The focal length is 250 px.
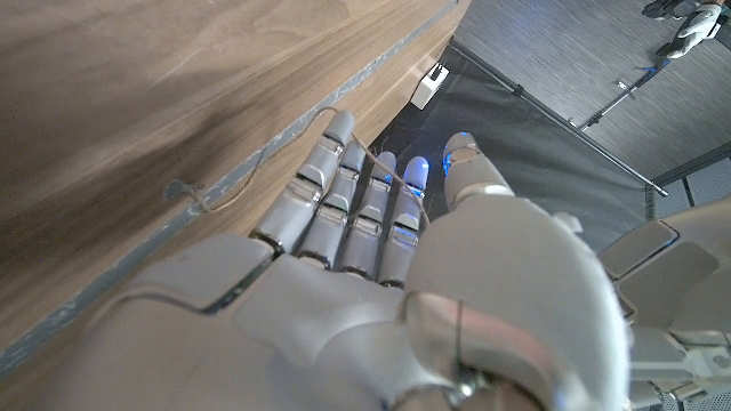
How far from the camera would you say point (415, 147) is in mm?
705

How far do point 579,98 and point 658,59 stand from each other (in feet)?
1.157

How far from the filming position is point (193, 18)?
0.108m

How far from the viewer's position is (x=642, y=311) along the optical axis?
0.555 ft

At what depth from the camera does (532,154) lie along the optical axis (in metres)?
0.817

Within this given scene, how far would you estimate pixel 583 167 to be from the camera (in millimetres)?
852

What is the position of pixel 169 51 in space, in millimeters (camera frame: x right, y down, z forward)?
(-85, -64, 108)

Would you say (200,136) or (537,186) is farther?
(537,186)

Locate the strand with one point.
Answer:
(369, 152)

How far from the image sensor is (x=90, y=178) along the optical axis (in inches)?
4.37

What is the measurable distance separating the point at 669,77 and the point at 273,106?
2.215 meters

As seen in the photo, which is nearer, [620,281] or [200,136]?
[200,136]

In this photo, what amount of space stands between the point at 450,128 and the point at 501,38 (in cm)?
135.6

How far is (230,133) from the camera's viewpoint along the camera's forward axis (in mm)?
170

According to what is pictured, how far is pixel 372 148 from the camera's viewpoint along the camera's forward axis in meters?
0.656

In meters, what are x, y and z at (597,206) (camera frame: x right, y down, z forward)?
(0.709, -0.024, 0.790)

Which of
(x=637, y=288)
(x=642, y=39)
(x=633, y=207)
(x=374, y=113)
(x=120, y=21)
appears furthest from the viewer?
(x=642, y=39)

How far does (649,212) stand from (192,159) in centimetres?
124.3
